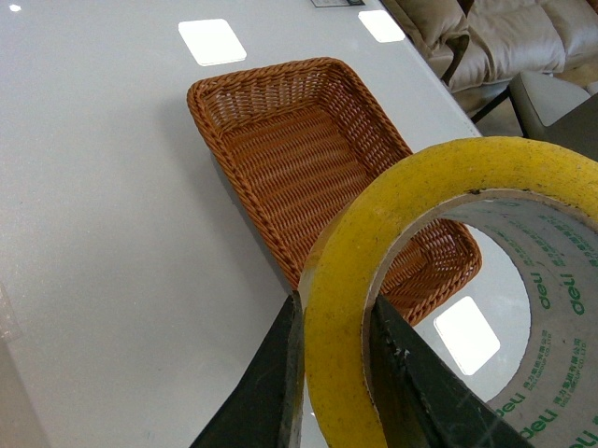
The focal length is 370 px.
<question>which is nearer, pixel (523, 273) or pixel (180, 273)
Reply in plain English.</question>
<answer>Of pixel (180, 273) and pixel (523, 273), the one nearer the lens is pixel (523, 273).</answer>
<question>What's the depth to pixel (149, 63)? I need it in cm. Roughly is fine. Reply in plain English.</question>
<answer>The depth of pixel (149, 63) is 49 cm.</answer>
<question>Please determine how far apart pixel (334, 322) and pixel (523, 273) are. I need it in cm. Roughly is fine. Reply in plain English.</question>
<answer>Straight-line distance, pixel (334, 322) to pixel (523, 273): 10 cm.</answer>
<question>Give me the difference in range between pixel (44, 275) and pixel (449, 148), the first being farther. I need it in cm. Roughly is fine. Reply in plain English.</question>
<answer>The additional distance from the camera to pixel (44, 275), beyond pixel (449, 148), is 24 cm.</answer>
